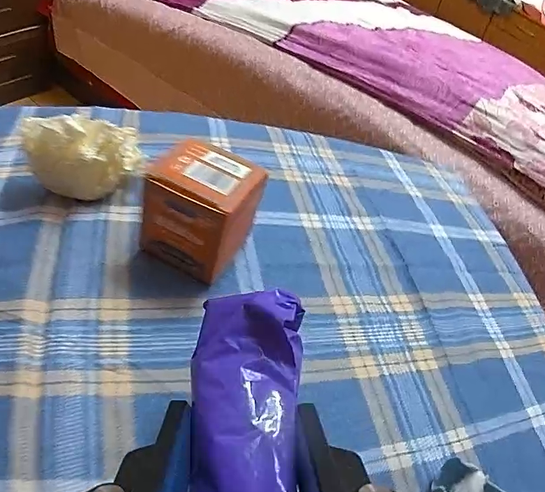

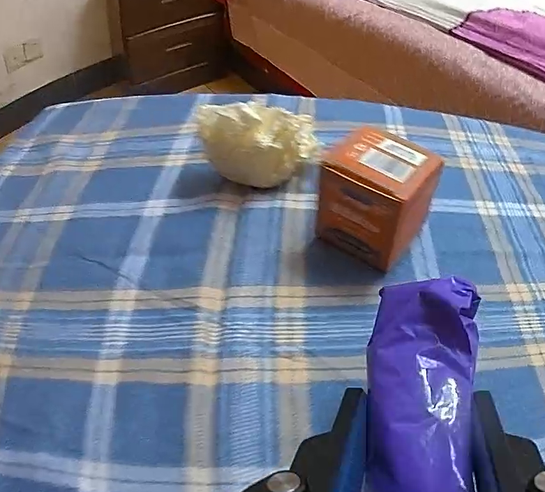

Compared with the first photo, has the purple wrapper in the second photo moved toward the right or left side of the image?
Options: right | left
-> right
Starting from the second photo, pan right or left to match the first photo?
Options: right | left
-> right
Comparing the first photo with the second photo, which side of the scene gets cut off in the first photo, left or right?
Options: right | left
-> left
